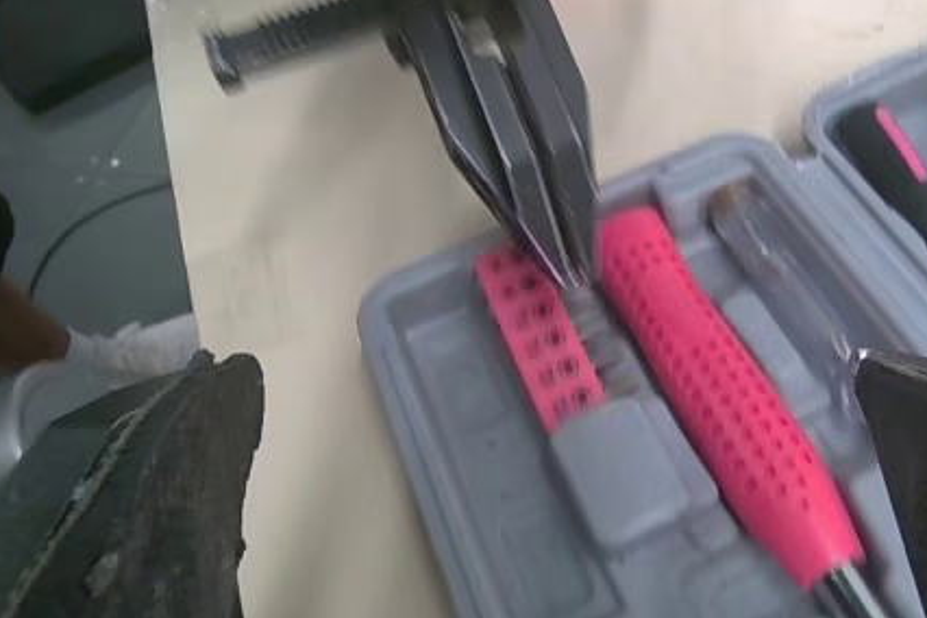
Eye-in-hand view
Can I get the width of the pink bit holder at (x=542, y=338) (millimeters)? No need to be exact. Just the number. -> 16
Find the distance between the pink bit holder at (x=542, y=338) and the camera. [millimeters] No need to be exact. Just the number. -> 212
